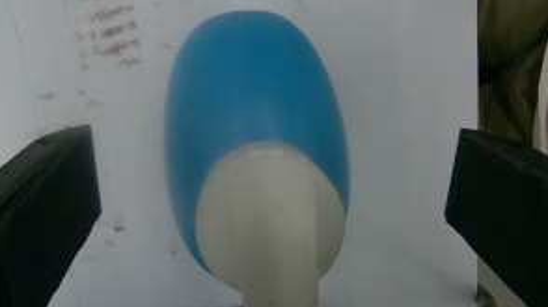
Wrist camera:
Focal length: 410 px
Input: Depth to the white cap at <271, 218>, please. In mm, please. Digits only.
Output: 79
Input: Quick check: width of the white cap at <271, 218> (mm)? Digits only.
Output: 31
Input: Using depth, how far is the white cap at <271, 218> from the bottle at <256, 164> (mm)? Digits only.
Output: 12
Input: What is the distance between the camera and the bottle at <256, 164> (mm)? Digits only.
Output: 86
